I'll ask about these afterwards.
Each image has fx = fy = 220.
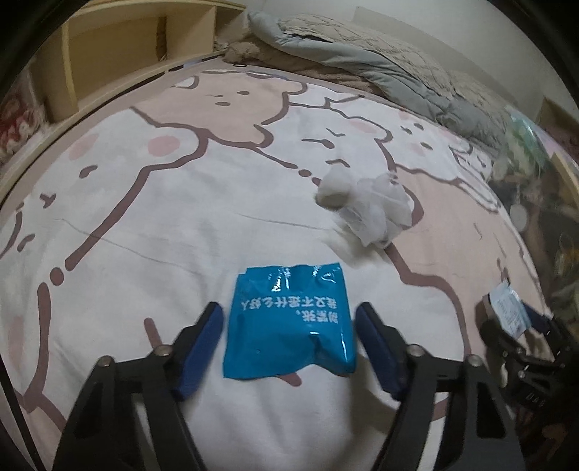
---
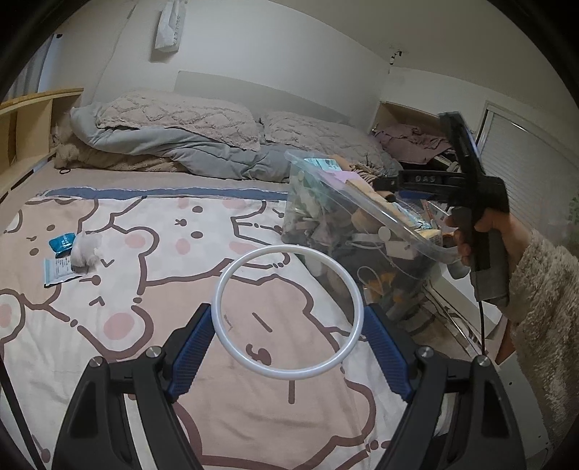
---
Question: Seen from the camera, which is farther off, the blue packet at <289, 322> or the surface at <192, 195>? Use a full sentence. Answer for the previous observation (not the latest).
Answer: Depth comparison of the blue packet at <289, 322> and the surface at <192, 195>: the farther is the surface at <192, 195>.

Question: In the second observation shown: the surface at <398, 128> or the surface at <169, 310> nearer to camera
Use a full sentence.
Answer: Comparing the surface at <398, 128> and the surface at <169, 310>, the smaller distance from the camera belongs to the surface at <169, 310>.

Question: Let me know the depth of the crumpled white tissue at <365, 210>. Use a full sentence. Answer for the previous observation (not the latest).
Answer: The z-distance from the camera to the crumpled white tissue at <365, 210> is 0.146m.

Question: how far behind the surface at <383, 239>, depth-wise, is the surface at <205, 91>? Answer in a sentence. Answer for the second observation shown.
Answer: The distance from the camera to the surface at <205, 91> minus the distance to the surface at <383, 239> comes out to 0.625m.

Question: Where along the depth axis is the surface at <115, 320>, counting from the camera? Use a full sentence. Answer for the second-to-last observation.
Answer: The distance from the camera to the surface at <115, 320> is 0.088m.

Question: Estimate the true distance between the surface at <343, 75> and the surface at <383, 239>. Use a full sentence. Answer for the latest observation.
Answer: The segment joining the surface at <343, 75> and the surface at <383, 239> has a length of 1.444m.

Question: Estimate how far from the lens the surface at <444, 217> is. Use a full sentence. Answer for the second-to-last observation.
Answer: Relative to the camera, the surface at <444, 217> sits at a depth of 0.199m.

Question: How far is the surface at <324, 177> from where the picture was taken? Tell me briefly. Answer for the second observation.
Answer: The surface at <324, 177> is at a depth of 0.353m.

